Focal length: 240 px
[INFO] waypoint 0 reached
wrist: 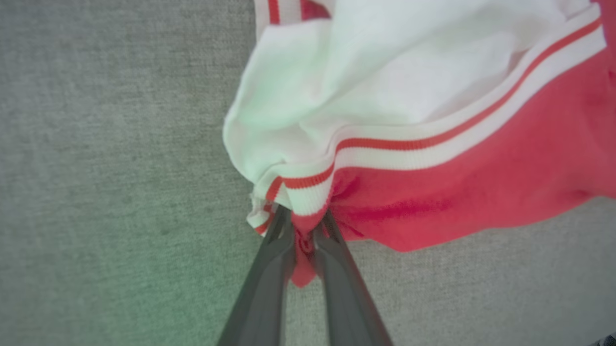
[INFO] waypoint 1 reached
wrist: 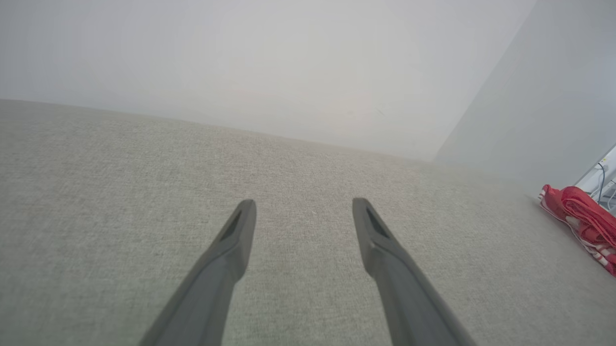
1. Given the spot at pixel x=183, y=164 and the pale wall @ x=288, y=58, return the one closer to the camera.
The spot at pixel x=183, y=164
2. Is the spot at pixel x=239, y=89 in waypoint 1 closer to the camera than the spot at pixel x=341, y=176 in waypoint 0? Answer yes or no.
No
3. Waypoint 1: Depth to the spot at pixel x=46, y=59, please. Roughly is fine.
15 in
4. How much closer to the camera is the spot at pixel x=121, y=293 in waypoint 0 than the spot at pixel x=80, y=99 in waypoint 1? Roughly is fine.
14 in
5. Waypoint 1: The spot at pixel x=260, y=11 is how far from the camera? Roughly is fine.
17 in
